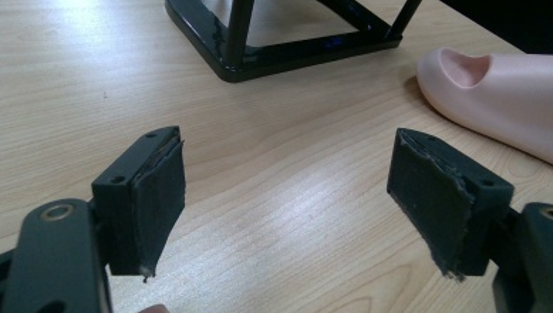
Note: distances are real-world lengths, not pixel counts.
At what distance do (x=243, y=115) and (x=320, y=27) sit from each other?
0.203 m

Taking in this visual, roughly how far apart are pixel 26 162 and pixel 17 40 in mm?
127

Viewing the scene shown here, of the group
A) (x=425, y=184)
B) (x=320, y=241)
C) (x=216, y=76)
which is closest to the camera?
(x=425, y=184)

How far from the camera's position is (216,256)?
6.59 inches

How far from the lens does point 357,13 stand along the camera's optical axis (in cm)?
41.0

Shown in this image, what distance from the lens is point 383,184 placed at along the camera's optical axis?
236mm

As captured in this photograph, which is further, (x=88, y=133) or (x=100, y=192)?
(x=88, y=133)

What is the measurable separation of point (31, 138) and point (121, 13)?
16.9 cm

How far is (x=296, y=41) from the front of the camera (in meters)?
0.318

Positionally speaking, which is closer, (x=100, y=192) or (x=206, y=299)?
(x=100, y=192)

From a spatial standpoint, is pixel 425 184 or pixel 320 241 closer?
pixel 425 184

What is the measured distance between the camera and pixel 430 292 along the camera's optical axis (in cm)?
18.7

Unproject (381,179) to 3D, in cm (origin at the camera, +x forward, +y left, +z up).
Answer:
(23.8, -8.0, -1.8)

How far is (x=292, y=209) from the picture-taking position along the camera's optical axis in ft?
0.654

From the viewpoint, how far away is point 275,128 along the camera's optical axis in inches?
9.61

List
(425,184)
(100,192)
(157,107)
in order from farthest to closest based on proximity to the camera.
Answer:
(157,107), (425,184), (100,192)

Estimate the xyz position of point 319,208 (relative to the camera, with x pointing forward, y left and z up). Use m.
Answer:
(0.206, -0.028, -0.034)

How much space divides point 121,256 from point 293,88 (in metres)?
0.234

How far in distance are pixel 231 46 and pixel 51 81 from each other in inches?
5.27

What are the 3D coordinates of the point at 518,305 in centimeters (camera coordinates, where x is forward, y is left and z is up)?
(6.5, -5.0, -3.1)

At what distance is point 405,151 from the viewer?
101 millimetres

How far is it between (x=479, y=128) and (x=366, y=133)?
0.132 m

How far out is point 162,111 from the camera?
0.738 feet
